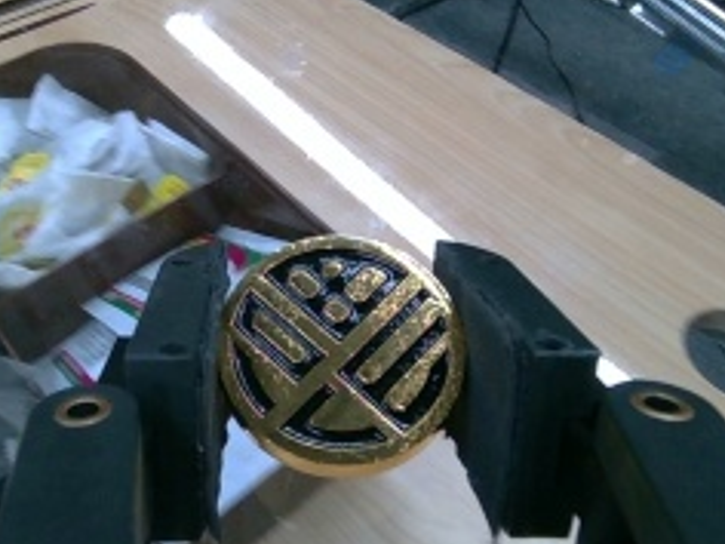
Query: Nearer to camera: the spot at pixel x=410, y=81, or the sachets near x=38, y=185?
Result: The sachets near x=38, y=185, I think.
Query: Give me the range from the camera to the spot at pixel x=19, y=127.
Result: 0.313m.
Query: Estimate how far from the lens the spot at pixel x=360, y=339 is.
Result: The depth is 0.091m.
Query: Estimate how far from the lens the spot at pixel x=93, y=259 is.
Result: Maybe 0.271m.
